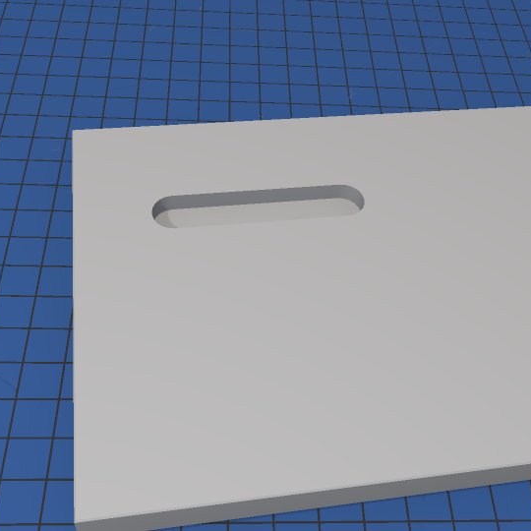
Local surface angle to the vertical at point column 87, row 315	90°
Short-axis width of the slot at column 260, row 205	0.6 in
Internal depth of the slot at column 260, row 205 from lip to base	0.3 in
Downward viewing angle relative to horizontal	51°
